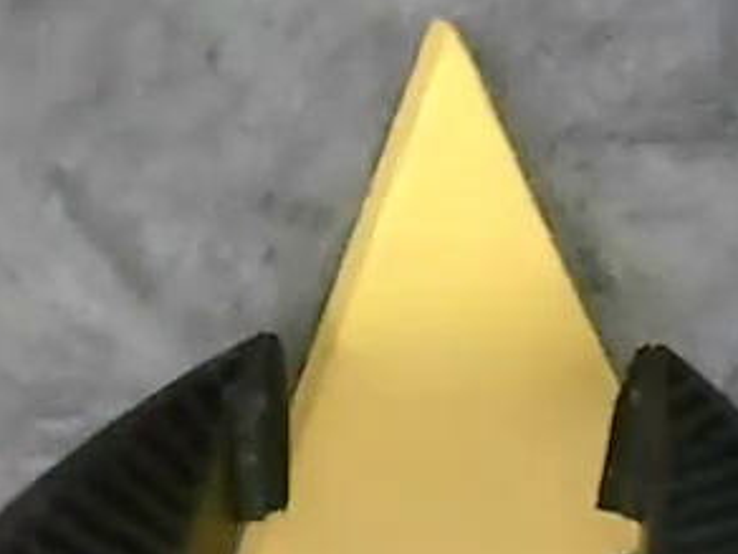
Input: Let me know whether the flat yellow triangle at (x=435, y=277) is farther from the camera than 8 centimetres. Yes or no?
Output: yes
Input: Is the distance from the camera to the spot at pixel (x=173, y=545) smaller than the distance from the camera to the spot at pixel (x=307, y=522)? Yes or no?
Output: yes
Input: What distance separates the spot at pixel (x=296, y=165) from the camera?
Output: approximately 12.3 centimetres
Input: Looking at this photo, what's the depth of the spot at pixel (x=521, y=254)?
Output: approximately 12.1 centimetres
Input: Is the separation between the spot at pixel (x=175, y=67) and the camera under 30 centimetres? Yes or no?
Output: yes
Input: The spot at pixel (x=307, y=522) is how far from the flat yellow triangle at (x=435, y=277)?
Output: approximately 3.2 centimetres
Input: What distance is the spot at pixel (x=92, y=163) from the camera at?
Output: approximately 11.9 centimetres
